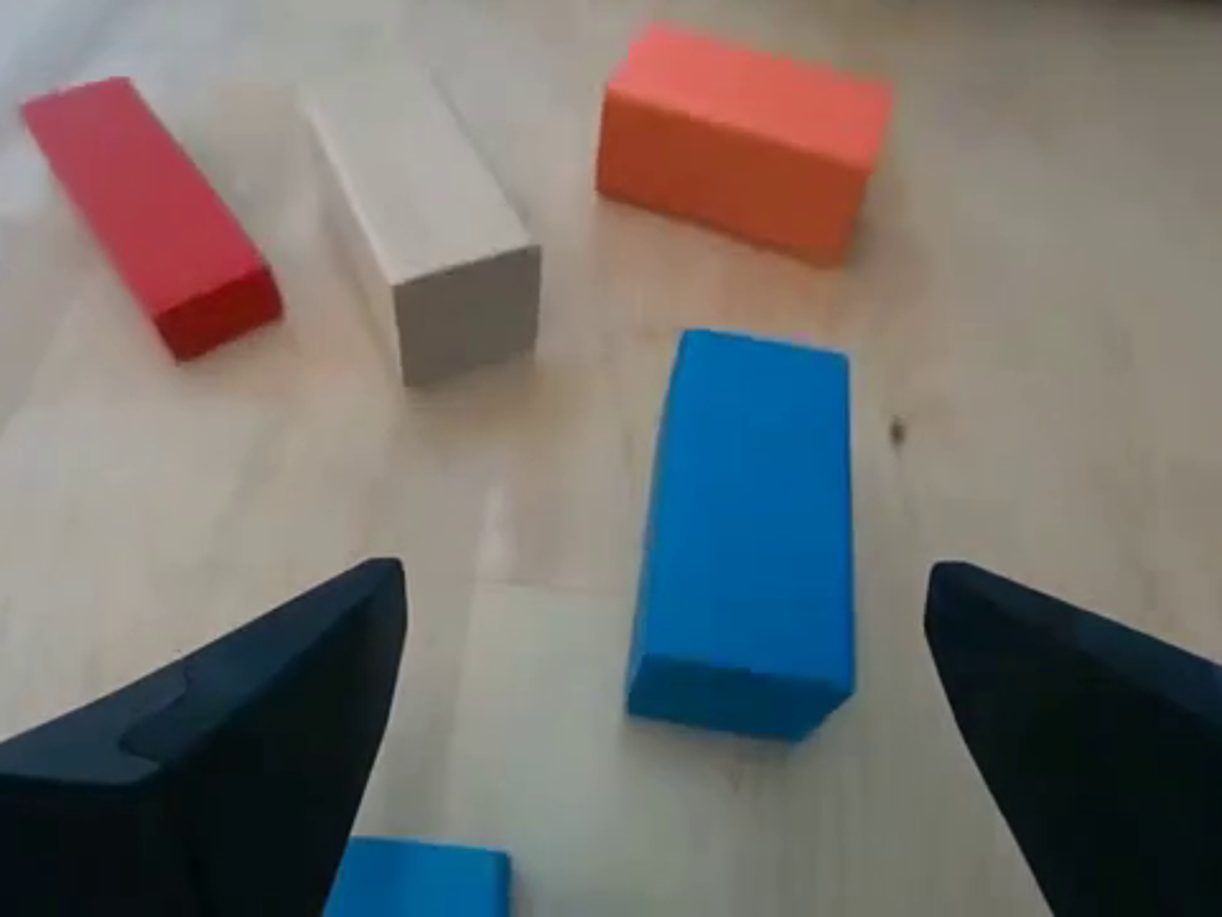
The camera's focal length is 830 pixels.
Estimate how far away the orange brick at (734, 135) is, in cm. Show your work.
Actual size ≈ 5.7 cm
Opposite edges: (607, 95), (866, 178)
Apparent size = √((866 − 607)² + (178 − 95)²) = 272 px
Distance from the camera = focal length × actual size ÷ apparent size = 830 × 5.7 ÷ 272 = 17.4 cm
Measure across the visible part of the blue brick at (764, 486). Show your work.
Actual size ≈ 6.2 cm
Opposite edges: (733, 733), (783, 344)
Apparent size = √((783 − 733)² + (733 − 344)²) = 392 px
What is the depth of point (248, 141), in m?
0.195
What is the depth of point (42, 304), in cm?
16.4
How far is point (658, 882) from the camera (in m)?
0.118
